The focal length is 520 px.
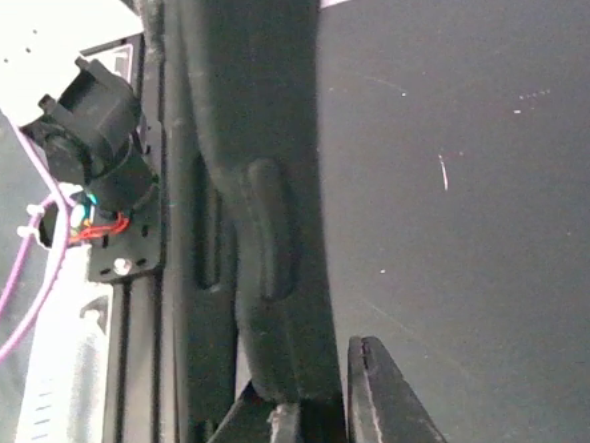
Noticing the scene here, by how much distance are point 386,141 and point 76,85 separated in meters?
0.284

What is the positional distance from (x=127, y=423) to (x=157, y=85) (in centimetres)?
40.7

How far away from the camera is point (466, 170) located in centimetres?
46.9

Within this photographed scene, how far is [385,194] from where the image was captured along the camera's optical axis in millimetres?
474

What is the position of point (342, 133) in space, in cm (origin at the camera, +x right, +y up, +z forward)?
(5.0, 9.1, 53.2)

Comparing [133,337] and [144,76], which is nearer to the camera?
[133,337]

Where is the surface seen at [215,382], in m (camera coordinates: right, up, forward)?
(-0.011, -0.023, 0.077)

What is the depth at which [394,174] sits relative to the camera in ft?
1.590

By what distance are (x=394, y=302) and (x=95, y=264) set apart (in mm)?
277

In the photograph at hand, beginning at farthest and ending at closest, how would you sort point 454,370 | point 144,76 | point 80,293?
point 144,76 → point 80,293 → point 454,370

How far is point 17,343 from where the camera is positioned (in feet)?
1.488

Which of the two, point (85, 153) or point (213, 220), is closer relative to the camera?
point (213, 220)

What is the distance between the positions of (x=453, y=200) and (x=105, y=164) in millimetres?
300

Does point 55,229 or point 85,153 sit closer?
point 85,153

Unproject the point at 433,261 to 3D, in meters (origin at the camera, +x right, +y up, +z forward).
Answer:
(0.113, -0.032, 0.425)

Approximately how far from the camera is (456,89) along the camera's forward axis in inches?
20.91

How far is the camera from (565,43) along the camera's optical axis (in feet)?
1.750

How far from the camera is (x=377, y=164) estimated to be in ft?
1.631

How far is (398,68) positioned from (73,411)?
1.497 ft

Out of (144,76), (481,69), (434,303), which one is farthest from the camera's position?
(144,76)

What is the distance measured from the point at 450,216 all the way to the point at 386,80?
0.639ft

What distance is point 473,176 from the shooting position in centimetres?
46.3

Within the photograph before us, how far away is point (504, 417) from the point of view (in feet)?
1.138
